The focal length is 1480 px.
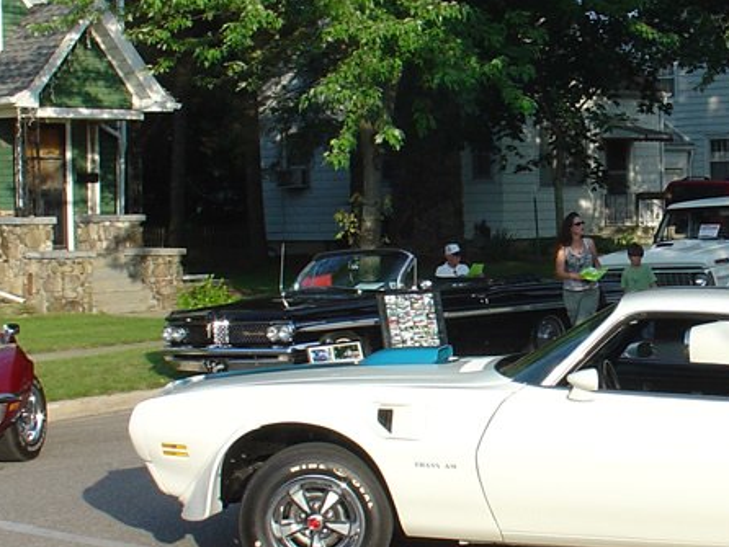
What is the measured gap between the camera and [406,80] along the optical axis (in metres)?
22.8

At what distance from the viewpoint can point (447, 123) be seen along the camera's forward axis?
85.8ft

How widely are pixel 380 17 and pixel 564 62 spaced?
26.7ft

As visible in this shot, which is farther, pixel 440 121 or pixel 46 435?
pixel 440 121

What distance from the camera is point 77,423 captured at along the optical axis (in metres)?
14.6

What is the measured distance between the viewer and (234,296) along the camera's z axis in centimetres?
2430

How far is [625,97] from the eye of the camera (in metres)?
38.8

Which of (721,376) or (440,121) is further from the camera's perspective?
(440,121)

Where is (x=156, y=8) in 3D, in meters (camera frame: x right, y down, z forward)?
(-2.56, -3.29, 18.91)

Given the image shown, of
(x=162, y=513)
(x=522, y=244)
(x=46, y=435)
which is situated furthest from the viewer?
(x=522, y=244)

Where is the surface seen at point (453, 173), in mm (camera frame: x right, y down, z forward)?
(1659, -1853, 27547)

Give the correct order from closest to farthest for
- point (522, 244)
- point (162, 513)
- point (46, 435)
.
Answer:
point (162, 513)
point (46, 435)
point (522, 244)

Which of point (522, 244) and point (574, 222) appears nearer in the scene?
point (574, 222)

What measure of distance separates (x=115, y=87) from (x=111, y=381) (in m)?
11.9

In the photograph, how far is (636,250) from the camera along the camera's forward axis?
14.8 m

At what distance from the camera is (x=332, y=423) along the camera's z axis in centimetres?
712

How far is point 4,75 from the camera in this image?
26.2 m

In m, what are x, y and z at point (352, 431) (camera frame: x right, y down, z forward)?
(-0.05, 0.75, 7.09)

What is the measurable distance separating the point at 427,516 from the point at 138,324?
15.8 m

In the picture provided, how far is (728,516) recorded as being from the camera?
6545mm

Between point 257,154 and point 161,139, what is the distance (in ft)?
15.3

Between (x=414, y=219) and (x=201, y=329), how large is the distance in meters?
12.7

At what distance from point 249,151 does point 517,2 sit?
48.5 feet
